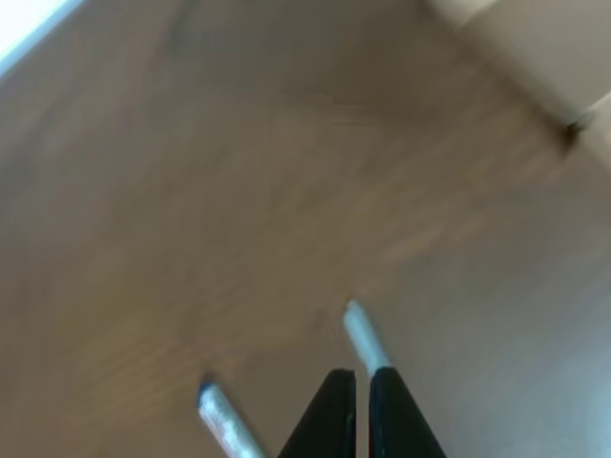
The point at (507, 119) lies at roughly 31.5 cm from the camera.
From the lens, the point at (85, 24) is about 46.0 cm away.
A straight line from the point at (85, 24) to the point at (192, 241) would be 22.3 cm long.
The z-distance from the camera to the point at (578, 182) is 29.7 cm.
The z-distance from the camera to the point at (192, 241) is 40.9 cm.
